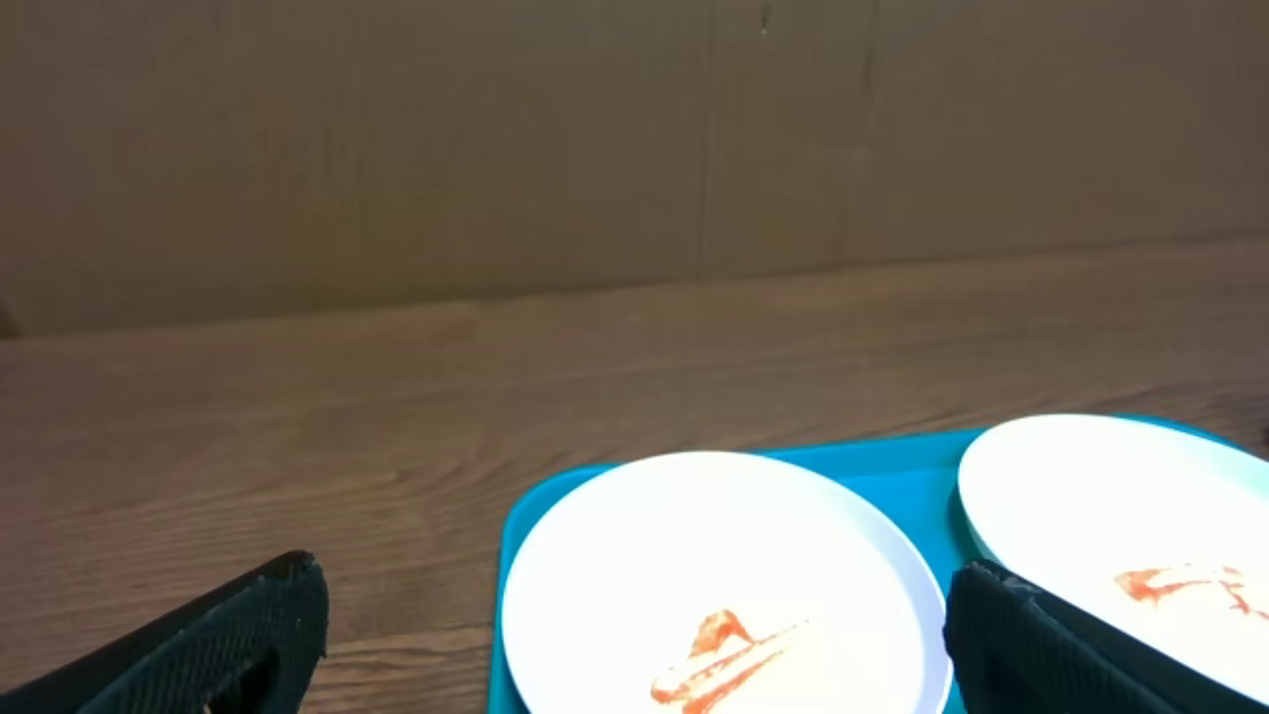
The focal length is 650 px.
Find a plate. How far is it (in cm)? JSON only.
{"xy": [720, 592], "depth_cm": 29.8}
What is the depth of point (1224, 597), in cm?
28.6
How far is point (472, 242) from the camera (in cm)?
58.6
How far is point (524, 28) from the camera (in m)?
0.502
